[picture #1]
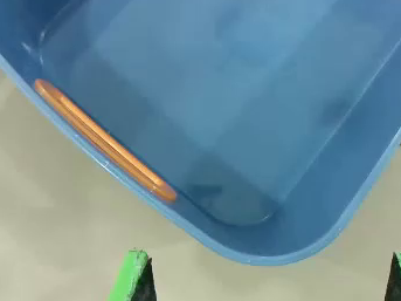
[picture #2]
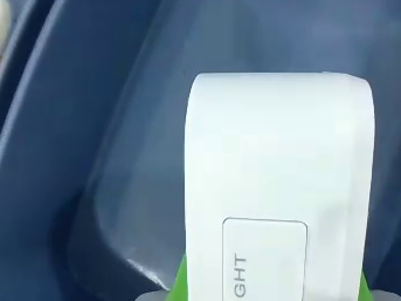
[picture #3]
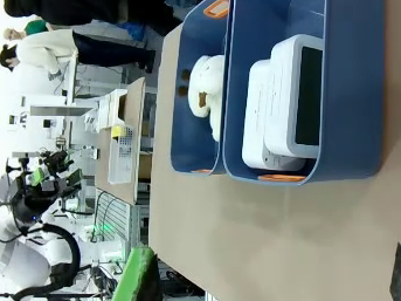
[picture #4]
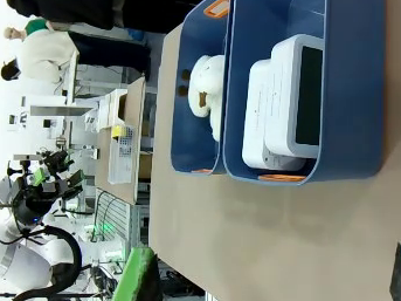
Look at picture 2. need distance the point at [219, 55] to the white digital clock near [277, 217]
Approx. 17.0 cm
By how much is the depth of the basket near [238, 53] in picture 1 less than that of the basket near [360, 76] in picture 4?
13.4 cm
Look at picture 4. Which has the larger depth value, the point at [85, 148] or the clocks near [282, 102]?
The point at [85, 148]
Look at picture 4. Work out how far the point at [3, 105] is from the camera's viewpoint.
Approx. 382.2 cm
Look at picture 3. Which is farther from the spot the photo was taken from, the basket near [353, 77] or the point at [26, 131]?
The point at [26, 131]
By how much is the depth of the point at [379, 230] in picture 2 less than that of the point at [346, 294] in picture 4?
22.3 cm
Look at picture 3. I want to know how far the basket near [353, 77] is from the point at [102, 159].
Approx. 247.4 cm
